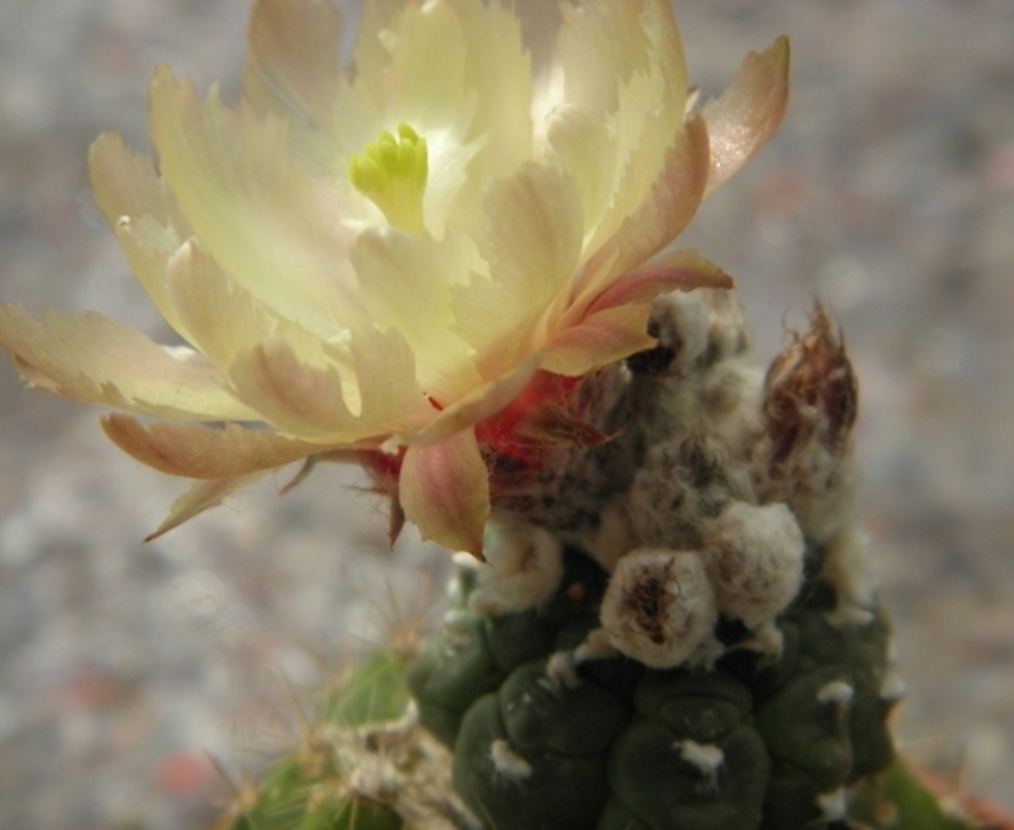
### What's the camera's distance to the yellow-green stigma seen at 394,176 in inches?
3.5 inches

